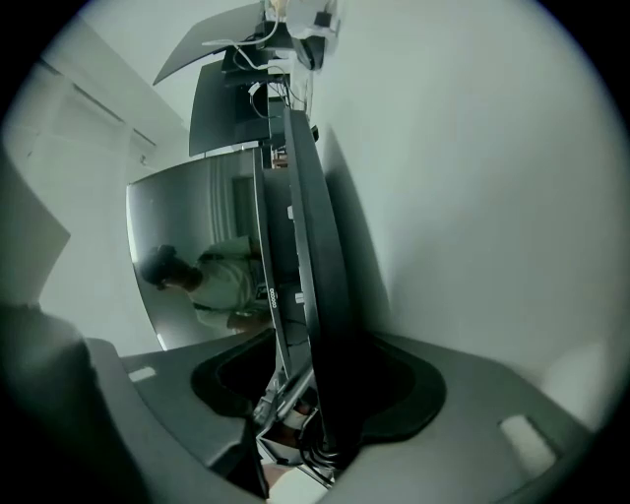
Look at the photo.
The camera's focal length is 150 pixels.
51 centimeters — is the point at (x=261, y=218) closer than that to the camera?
Yes.
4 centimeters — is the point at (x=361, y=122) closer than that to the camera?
No.
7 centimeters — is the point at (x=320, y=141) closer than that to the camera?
No.
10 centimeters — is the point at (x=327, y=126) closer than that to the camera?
No.
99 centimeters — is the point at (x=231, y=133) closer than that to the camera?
Yes.
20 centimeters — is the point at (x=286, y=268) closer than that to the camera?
No.
